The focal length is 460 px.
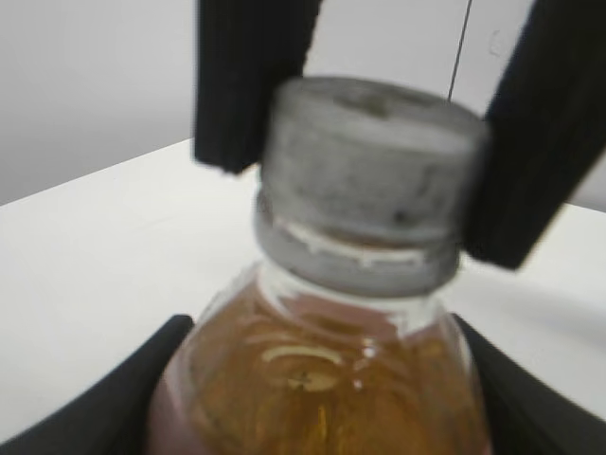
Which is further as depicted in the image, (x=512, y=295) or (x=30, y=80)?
(x=30, y=80)

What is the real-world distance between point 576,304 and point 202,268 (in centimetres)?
27.1

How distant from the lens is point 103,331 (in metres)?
0.274

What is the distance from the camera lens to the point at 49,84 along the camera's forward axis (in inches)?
19.64

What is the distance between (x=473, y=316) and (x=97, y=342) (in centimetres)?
23.2

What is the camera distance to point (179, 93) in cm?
65.9

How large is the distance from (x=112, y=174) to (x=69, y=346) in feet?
0.768

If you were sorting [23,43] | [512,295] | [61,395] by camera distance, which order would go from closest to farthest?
[61,395], [512,295], [23,43]

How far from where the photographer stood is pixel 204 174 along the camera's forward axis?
0.492 meters

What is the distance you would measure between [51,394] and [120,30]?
1.470 feet

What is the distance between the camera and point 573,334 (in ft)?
0.994

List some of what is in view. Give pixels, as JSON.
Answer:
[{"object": "grey-white cap", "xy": [369, 161]}, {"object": "shoulder", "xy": [322, 379]}]

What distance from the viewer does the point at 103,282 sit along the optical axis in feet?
1.028

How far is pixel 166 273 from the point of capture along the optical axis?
13.05 inches

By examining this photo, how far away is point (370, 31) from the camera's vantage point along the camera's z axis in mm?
553

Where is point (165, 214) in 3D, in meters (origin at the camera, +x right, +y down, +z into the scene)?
(-0.122, 0.000, 0.405)

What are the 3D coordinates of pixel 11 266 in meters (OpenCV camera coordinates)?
(-0.196, 0.035, 0.313)
